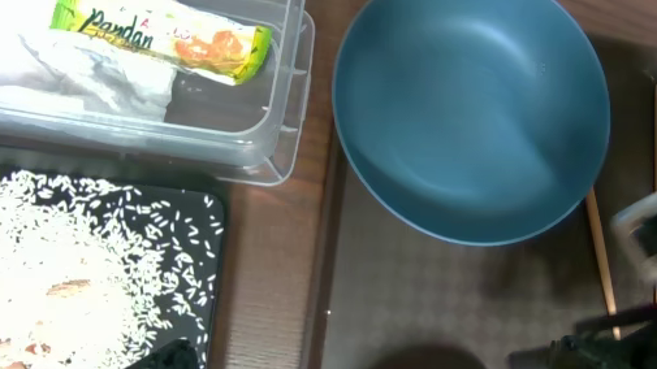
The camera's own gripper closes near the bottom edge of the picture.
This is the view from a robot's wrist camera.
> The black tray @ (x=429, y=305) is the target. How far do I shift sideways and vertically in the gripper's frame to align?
Right: 4 cm, down: 13 cm
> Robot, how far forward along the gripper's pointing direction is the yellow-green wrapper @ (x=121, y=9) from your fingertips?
25 cm
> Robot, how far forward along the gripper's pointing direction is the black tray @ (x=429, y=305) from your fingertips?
18 cm
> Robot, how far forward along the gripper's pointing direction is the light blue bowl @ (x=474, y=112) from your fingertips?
27 cm
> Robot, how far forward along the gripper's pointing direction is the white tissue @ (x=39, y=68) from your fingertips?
21 cm
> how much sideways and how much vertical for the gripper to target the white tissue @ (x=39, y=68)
Left: 21 cm, up: 4 cm
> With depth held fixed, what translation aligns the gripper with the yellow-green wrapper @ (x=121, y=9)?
Left: 17 cm, up: 7 cm
